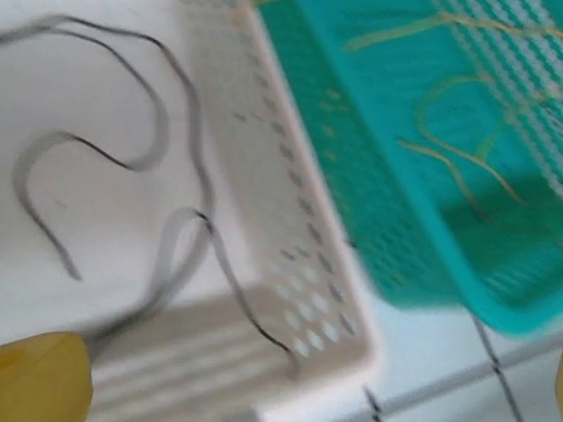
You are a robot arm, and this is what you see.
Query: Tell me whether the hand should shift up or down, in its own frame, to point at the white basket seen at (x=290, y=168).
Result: down
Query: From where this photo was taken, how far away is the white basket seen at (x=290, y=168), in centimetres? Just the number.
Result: 29.0
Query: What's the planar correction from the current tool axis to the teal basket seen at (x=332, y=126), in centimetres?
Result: right: 0.7, down: 5.4
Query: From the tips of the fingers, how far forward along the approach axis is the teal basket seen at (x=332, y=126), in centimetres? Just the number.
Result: 22.4
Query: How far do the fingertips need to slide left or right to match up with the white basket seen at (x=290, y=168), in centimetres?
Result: left: 1.5
